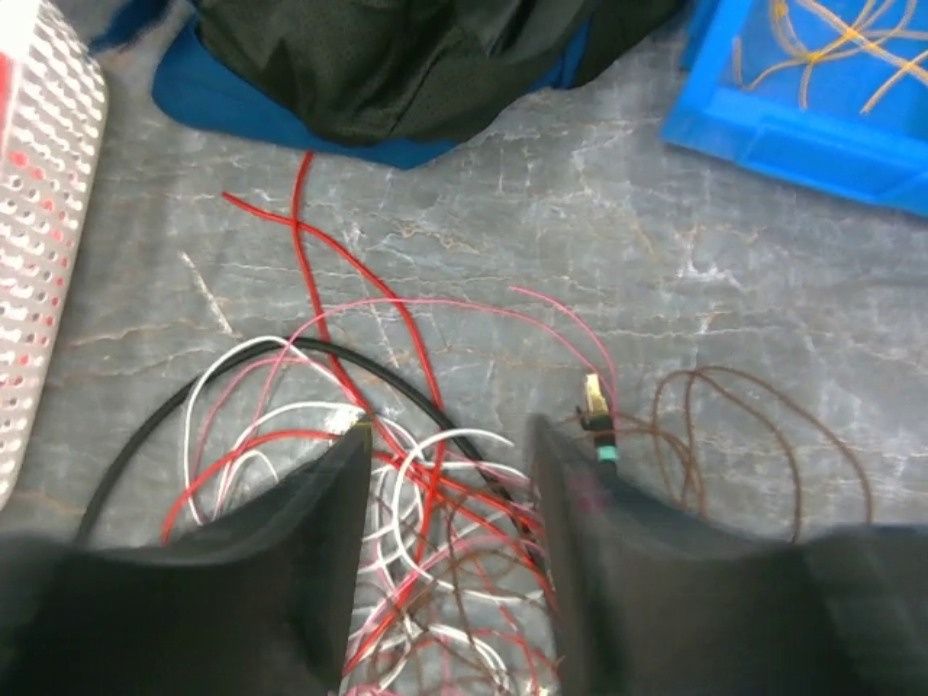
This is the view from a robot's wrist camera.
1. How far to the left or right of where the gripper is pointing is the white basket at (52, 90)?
left: 7.8 in
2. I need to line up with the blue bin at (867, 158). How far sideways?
right: 7.3 in
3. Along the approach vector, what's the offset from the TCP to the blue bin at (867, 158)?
approx. 5.7 in
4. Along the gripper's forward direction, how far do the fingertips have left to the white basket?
approx. 7.7 in
